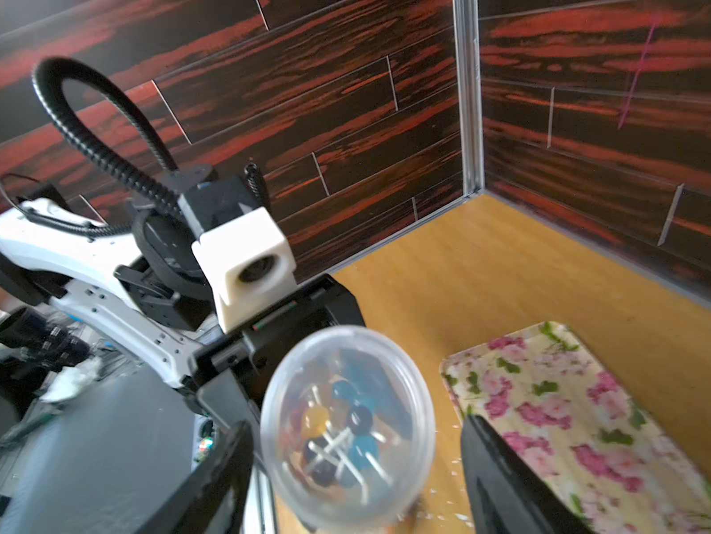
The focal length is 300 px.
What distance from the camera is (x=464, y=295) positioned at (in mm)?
611

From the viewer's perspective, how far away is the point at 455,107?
0.77 m

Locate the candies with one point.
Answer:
(343, 430)

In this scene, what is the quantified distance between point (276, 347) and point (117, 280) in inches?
9.56

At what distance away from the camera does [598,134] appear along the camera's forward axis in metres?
0.52

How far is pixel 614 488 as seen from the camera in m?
0.35

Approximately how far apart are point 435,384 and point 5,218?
23.06 inches

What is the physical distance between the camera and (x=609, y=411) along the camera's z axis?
39.8 cm

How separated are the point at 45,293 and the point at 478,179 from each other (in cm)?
93.1

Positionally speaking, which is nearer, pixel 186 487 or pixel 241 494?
pixel 186 487

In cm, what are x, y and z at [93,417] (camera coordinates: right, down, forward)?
(-59.6, 31.9, 67.1)

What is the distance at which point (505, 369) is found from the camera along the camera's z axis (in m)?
0.48

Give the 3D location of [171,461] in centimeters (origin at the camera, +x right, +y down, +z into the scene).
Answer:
(-33.3, 32.6, 53.5)

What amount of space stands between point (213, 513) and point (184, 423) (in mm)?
637

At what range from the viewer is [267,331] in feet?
0.57

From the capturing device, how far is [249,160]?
651 mm

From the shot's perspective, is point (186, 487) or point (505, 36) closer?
point (186, 487)

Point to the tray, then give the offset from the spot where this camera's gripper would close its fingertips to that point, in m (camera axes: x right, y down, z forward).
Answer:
[565,416], offset (0.284, 0.139, 0.314)
